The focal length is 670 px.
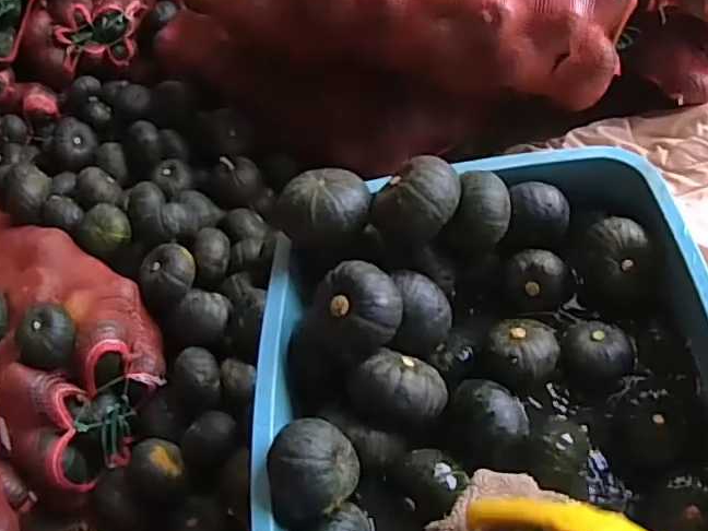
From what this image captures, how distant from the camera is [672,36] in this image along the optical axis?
42.48 inches

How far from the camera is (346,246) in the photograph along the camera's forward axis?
28.05 inches

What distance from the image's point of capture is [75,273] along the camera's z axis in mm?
1013

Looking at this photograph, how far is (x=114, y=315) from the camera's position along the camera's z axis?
37.72 inches

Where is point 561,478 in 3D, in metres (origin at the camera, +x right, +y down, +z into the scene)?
(0.185, 0.199, 0.577)

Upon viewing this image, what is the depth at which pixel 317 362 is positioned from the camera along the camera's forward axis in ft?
2.186

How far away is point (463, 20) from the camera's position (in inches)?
38.86

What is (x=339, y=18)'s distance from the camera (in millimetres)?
1047

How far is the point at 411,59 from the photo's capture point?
3.429ft

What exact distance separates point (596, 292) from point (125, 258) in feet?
2.399

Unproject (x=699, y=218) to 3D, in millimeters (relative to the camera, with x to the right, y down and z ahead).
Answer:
(554, -72, 981)

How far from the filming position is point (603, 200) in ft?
2.320

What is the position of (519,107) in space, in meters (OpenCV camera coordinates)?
(0.279, -0.272, 1.105)

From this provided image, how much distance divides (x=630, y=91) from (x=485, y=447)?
2.579ft
